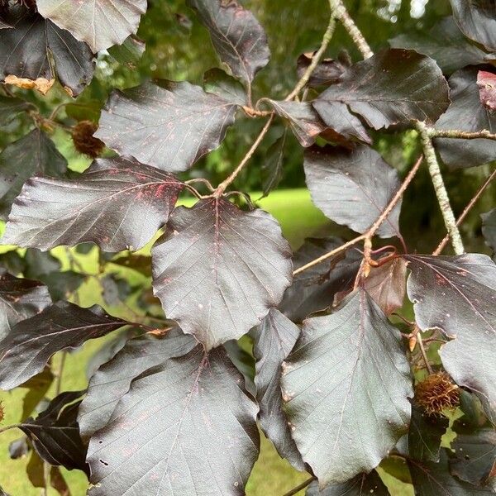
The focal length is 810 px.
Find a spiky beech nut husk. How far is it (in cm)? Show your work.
Pixel: (436, 393)
Edge pixels: (415, 398), (458, 389)
Apparent size = √((458 - 415)² + (398 - 389)²) = 44 px
Actual size ≈ 2.1 cm
Distance from the camera = focal length · actual size / apparent size = 810 · 2.1 / 44 = 38.7 cm
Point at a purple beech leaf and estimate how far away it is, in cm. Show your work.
Pixel: (347, 390)
Edge pixels: (337, 481), (359, 289)
Apparent size = √((359 - 337)² + (481 - 289)²) = 193 px
Actual size ≈ 7.5 cm
Distance from the camera = focal length · actual size / apparent size = 810 · 7.5 / 193 = 31.5 cm
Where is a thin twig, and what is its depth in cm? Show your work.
Pixel: (440, 188)
Edge pixels: (418, 121), (460, 253)
Apparent size = √((460 - 418)² + (253 - 121)²) = 139 px
Actual size ≈ 6.7 cm
Distance from the camera = focal length · actual size / apparent size = 810 · 6.7 / 139 = 39.0 cm
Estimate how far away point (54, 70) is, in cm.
37.7
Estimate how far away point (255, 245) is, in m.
0.326
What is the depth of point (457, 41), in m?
0.473
